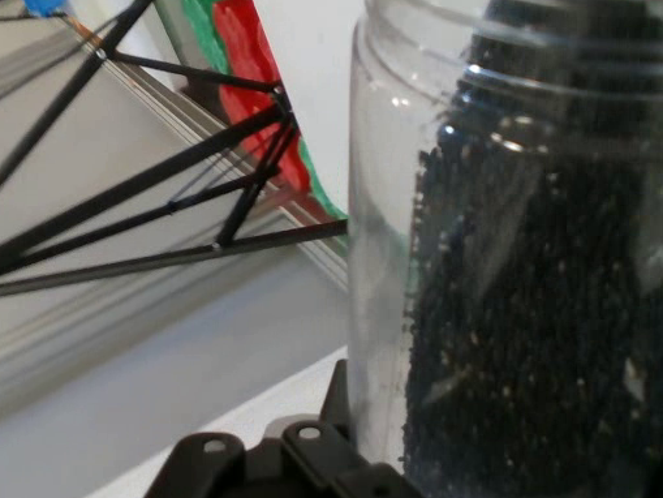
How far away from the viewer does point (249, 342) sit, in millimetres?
987 millimetres.
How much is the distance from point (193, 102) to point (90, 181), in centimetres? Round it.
25 centimetres.
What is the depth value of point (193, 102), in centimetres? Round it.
147 centimetres.
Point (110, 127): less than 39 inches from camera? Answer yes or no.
No.
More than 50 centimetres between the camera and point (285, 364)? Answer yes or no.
Yes.
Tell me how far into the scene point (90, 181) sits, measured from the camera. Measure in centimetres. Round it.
148 centimetres.
